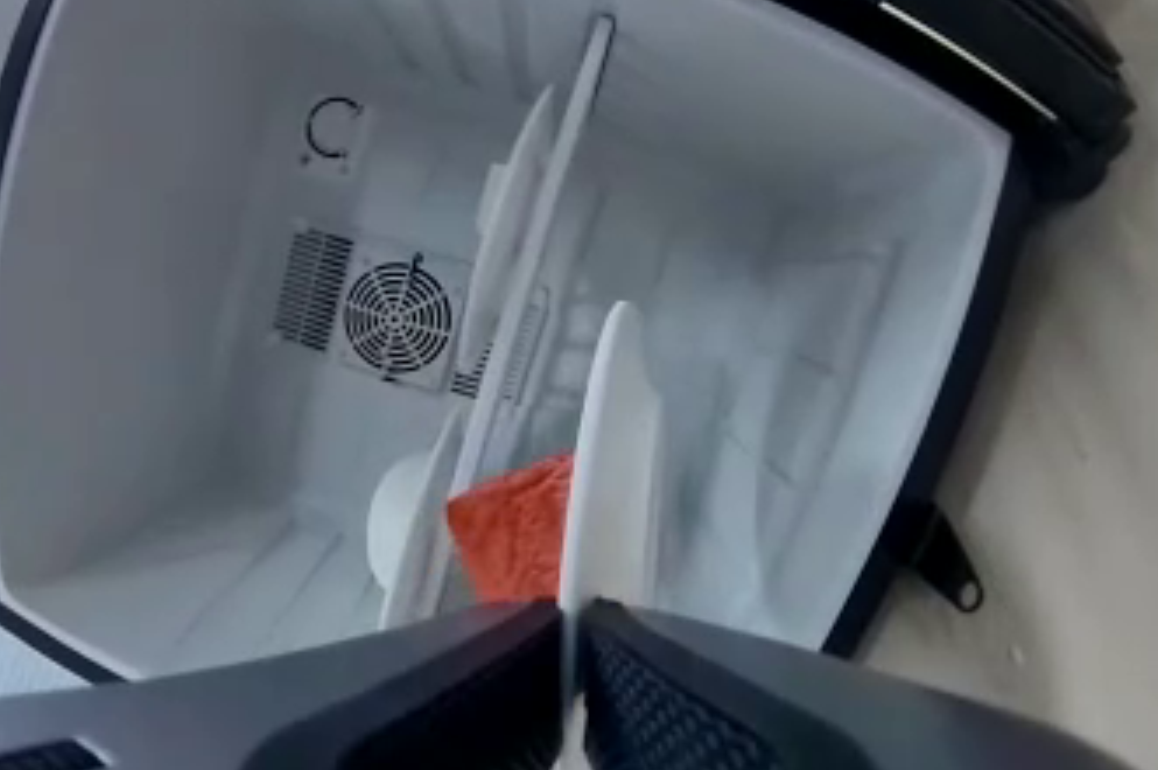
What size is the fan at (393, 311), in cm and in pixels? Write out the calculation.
True size ≈ 8.3 cm
Edges: (369, 270), (426, 366)
Size in the image = √((426 − 369)² + (366 − 270)²) = 112 px
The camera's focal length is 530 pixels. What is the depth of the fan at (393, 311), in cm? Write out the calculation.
Distance = focal length × true size ÷ size in the image = 530 × 8.3 ÷ 112 = 39.3 cm
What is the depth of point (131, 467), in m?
0.282
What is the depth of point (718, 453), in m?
0.376
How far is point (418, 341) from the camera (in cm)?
37.9
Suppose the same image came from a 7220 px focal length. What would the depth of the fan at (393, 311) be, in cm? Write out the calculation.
Distance = focal length × true size ÷ size in the image = 7220 × 8.3 ÷ 112 = 535.1 cm
